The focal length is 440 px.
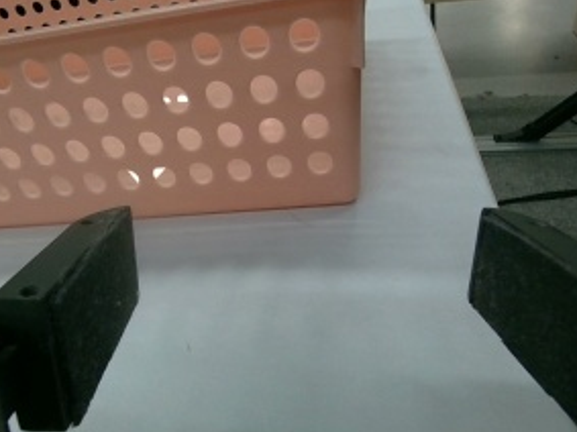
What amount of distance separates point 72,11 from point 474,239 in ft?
1.067

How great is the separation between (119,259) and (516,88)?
175.8 centimetres

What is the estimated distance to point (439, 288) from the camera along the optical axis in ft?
0.454

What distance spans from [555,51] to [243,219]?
6.517 ft

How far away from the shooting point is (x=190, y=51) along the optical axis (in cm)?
13.5

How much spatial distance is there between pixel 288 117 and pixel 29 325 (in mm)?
106

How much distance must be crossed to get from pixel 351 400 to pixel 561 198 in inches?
51.15

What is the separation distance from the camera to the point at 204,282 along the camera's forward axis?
0.156m

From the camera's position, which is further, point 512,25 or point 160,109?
point 512,25

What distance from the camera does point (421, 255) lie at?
0.488ft

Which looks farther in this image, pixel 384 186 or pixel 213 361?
pixel 384 186

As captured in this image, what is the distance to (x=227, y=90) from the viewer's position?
144mm

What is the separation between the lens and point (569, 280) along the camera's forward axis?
7.2 centimetres

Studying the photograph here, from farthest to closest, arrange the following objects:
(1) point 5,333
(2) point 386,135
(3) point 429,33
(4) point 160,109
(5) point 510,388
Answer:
(3) point 429,33
(2) point 386,135
(4) point 160,109
(5) point 510,388
(1) point 5,333

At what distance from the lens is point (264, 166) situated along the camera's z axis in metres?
0.165

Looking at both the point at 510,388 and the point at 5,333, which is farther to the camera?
the point at 510,388

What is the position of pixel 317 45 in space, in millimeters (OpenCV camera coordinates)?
(8, -50, 130)

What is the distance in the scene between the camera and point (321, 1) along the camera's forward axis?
12.1 centimetres

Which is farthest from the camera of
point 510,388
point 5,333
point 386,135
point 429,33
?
point 429,33

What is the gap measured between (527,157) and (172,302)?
142.9 centimetres

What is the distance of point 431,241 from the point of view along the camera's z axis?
0.152 meters

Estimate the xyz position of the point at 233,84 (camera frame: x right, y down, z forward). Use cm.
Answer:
(-1.8, -4.3, 14.2)

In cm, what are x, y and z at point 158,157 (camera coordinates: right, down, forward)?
(-5.0, -2.2, 16.5)
